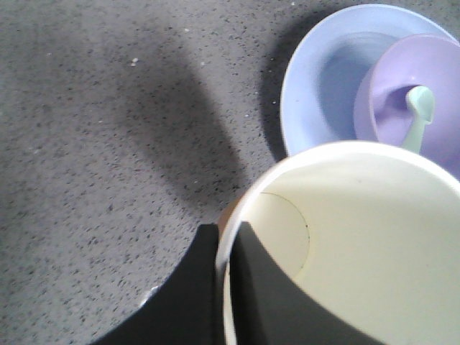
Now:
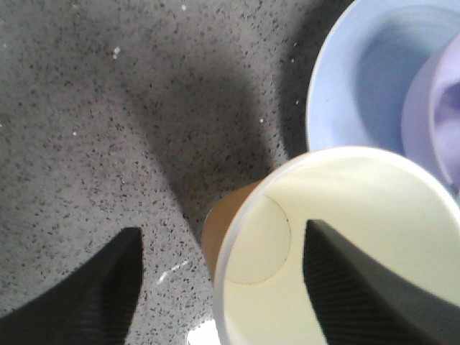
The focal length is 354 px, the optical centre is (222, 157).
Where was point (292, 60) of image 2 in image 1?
[270, 71]
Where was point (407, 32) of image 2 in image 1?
[357, 51]
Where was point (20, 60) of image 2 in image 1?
[60, 65]
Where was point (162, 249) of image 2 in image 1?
[168, 213]
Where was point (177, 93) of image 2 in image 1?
[180, 93]
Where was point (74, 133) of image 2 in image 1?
[100, 121]
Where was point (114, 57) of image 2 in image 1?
[133, 64]
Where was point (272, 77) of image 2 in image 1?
[255, 82]
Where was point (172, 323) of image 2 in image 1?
hidden
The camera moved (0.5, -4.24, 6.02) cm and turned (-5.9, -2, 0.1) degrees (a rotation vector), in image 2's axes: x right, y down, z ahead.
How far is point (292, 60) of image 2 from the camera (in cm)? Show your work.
Match in image 1: (270, 71)
Lens distortion: small
Corrected for the turn = (270, 71) rotated by (5.9, 2, -0.1) degrees = (284, 31)
Shift in y = 31 - 60 = -29 px
Pixels from centre = 31 - 157 = -126 px
Depth = (focal length * move down - pixels from centre * move ahead) / shift = (354 * (-4.24) - (-126) * 6.02) / (-29) = (-1500.96 - (-758.52)) / (-29) = -742.44 / (-29) = 25.6 cm
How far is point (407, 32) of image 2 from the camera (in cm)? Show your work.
Match in image 1: (357, 51)
Lens distortion: small
Corrected for the turn = (357, 51) rotated by (5.9, 2, -0.1) degrees = (377, 8)
Shift in x = 377 - 407 = -30 px
Pixels from centre = 377 - 222 = 155 px
Depth = (focal length * move right - pixels from centre * move ahead) / shift = (354 * 0.5 - 155 * 6.02) / (-30) = (177 - 933.1) / (-30) = -756.1 / (-30) = 25.2 cm
